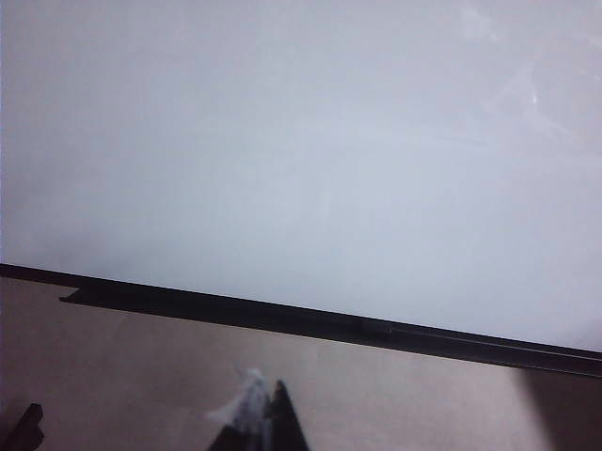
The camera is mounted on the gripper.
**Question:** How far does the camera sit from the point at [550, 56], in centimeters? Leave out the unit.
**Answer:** 32.5

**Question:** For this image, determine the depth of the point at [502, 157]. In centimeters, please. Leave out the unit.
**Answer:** 36.7

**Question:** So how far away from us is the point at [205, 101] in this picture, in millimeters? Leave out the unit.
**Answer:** 358

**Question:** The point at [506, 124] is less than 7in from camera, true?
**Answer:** nope

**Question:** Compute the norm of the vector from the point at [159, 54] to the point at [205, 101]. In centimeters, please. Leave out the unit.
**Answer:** 4.9

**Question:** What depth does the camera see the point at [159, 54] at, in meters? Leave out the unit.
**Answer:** 0.343

